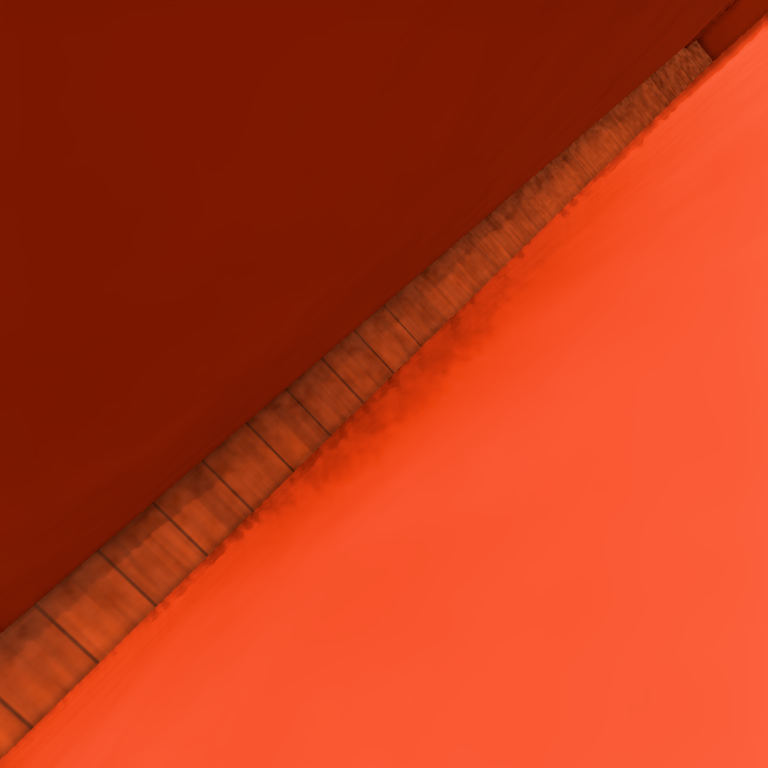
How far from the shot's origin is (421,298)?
5.050ft

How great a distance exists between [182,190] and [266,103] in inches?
2.66

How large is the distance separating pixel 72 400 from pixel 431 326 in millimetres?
1350

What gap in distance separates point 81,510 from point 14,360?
0.50 metres

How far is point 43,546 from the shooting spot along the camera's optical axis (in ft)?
1.87

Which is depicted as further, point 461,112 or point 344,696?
point 461,112

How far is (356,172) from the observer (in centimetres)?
33.8

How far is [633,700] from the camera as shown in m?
0.08

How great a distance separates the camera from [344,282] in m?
0.66

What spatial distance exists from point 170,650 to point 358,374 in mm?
1019

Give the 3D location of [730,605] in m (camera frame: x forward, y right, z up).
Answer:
(0.079, 0.078, -0.050)

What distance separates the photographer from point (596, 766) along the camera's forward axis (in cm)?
7.4

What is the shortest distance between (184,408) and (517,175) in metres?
1.42

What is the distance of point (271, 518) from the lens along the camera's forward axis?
0.72 meters

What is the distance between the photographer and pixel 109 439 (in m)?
0.41

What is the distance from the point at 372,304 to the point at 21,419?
1016mm

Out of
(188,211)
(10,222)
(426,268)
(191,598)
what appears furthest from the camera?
(426,268)

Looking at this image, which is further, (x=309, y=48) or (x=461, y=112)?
(x=461, y=112)

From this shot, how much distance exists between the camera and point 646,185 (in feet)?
1.90

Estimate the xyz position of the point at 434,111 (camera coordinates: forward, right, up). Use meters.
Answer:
(0.358, 0.052, 0.280)

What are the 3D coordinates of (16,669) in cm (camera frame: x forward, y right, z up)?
(92.1, -97.2, -75.5)

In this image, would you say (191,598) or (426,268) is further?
(426,268)

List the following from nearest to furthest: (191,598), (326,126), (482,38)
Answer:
1. (326,126)
2. (482,38)
3. (191,598)
